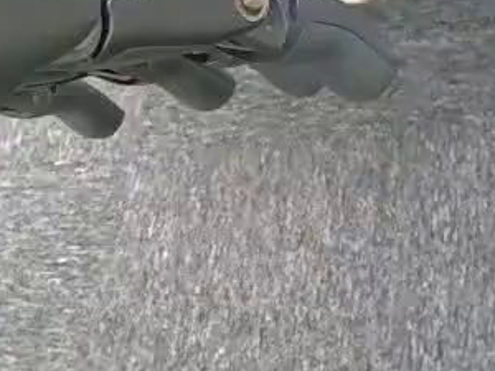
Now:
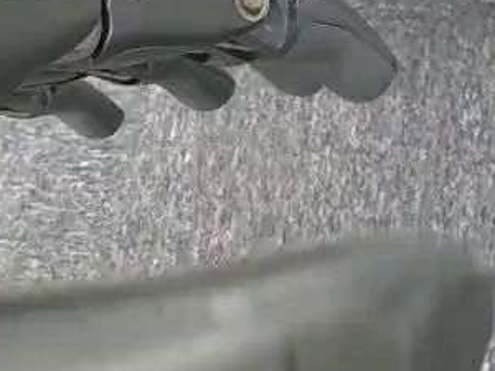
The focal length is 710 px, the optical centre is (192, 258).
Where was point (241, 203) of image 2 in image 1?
[218, 301]
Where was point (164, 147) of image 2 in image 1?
[142, 244]
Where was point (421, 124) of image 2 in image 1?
[392, 225]
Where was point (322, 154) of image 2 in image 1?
[297, 253]
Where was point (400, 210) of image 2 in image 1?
[374, 309]
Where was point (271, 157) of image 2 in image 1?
[247, 255]
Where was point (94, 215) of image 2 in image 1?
[73, 311]
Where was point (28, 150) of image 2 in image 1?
[7, 245]
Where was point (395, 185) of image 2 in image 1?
[369, 284]
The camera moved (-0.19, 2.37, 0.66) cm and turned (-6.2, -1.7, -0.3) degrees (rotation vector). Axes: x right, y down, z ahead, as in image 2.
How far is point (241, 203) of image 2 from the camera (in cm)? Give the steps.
In image 1: (218, 301)
Lens distortion: small
Corrected for the turn = (218, 301) rotated by (6.2, 1.7, 0.3) degrees = (239, 224)
Shift in y = 224 - 203 = 21 px
Pixels from centre = 224 - 258 = -34 px
Depth = (focal length * move down - pixels from centre * move ahead) / shift = (710 * 2.37 - (-34) * 0.66) / 21 = (1682.7 - (-22.44)) / 21 = 1705.14 / 21 = 81.2 cm
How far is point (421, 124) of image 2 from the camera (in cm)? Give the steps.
In image 1: (392, 225)
Lens distortion: small
Corrected for the turn = (392, 225) rotated by (6.2, 1.7, 0.3) degrees = (418, 148)
Shift in y = 148 - 124 = 24 px
Pixels from centre = 148 - 258 = -110 px
Depth = (focal length * move down - pixels from centre * move ahead) / shift = (710 * 2.37 - (-110) * 0.66) / 24 = (1682.7 - (-72.6)) / 24 = 1755.3 / 24 = 73.1 cm
